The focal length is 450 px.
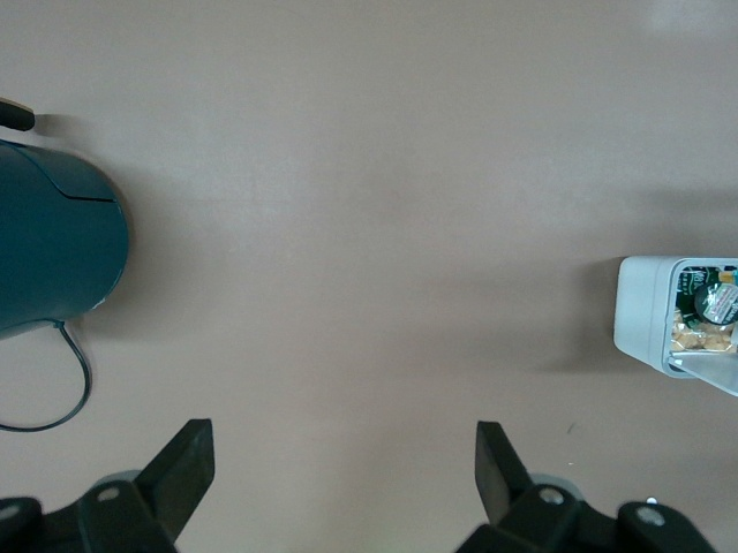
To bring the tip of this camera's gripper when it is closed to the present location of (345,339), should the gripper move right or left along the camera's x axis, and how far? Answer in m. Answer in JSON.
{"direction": "left", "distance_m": 0.029}

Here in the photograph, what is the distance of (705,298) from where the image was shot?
54.1 centimetres

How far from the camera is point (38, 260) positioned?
0.435 meters

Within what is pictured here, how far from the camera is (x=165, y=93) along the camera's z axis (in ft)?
1.955

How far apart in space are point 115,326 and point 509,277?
1.864 feet

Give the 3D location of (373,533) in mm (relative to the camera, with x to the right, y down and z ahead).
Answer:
(1, 393, 691)

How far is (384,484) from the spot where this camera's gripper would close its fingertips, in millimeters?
574

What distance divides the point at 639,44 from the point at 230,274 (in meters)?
0.654

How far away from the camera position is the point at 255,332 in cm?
64.2

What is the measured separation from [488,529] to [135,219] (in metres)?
0.648

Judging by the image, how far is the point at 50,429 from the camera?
648 millimetres

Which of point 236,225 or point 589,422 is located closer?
point 236,225

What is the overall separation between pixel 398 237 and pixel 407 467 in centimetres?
34.8

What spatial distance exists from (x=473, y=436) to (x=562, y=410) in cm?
14.1

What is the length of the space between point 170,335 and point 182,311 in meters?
0.040

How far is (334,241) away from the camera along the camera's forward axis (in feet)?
2.069

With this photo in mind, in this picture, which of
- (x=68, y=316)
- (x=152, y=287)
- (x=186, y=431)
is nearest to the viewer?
(x=186, y=431)

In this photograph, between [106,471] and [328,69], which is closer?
[328,69]

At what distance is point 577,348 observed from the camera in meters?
0.665

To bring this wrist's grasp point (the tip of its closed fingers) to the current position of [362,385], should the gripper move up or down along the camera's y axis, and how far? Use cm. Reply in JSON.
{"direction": "down", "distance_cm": 9.1}

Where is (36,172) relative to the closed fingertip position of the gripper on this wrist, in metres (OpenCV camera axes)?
(-0.345, -0.178, 0.303)

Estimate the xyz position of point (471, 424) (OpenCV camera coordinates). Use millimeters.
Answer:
(149, 216, 674)

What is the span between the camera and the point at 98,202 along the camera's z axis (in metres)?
0.548

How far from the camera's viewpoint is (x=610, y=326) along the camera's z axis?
66.3cm

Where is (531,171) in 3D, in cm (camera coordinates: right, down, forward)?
(22.4, -15.6, 62.9)

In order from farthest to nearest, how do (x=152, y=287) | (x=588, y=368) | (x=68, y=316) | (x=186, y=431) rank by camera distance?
(x=588, y=368), (x=152, y=287), (x=68, y=316), (x=186, y=431)
